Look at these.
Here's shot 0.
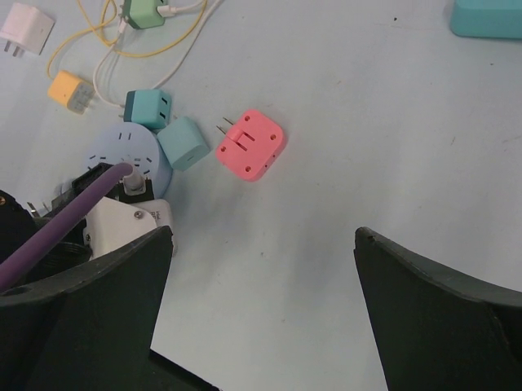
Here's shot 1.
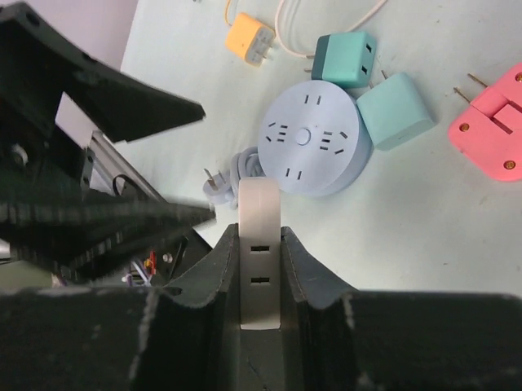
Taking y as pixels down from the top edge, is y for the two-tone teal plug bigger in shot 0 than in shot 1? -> yes
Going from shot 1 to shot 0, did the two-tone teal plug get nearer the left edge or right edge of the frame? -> left edge
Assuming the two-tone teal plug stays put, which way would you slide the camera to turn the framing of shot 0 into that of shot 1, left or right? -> left
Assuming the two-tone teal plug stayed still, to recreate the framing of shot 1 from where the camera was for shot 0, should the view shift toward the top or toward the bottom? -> toward the bottom
